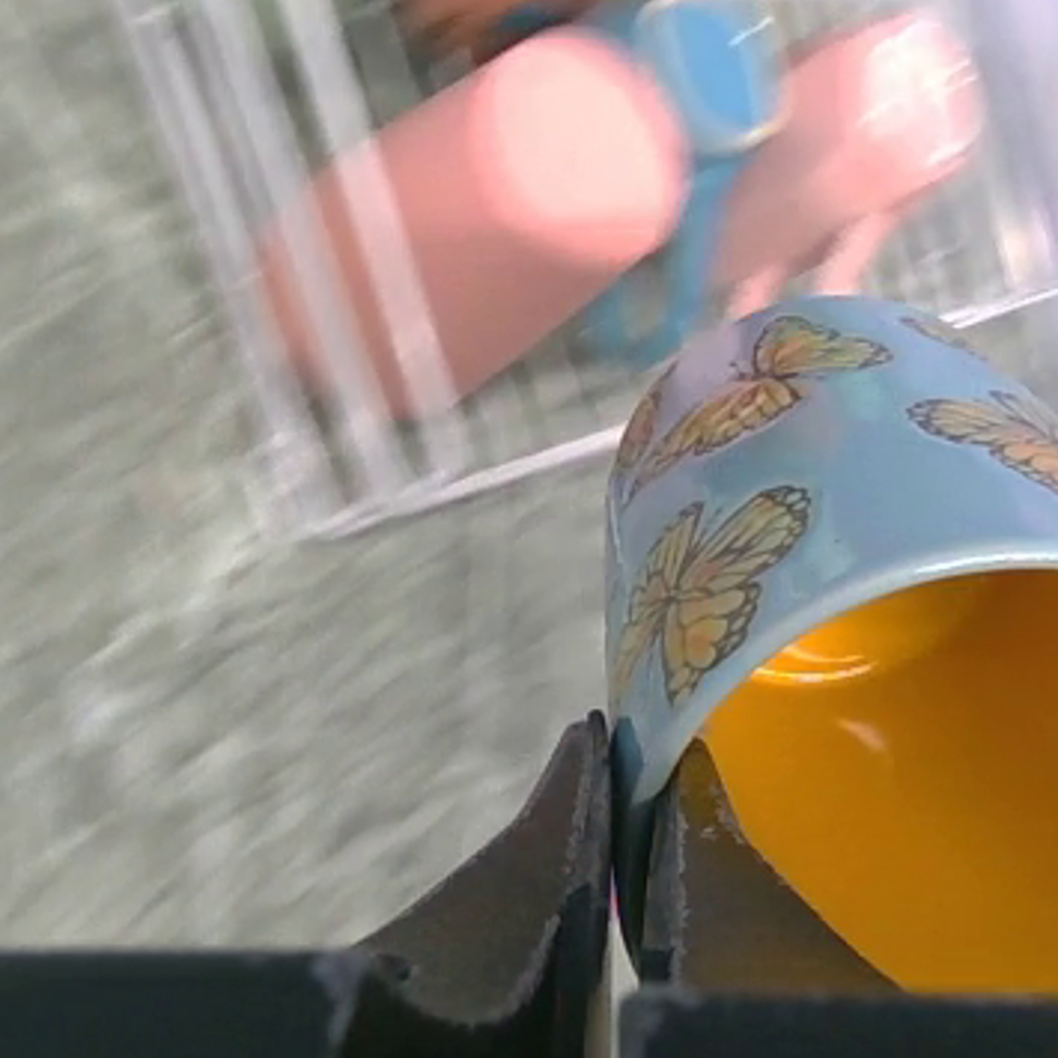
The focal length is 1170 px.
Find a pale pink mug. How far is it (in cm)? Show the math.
Location: (886, 96)
Endpoints: (727, 290), (948, 32)
Apparent size = sqrt((948 - 727)**2 + (290 - 32)**2) = 340 px
Physical size ~ 12.4 cm
Distance from the camera = focal length * physical size / apparent size = 1170 * 12.4 / 340 = 42.7 cm
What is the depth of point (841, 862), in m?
0.181
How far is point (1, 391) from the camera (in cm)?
36.7
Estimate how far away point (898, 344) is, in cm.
16.2
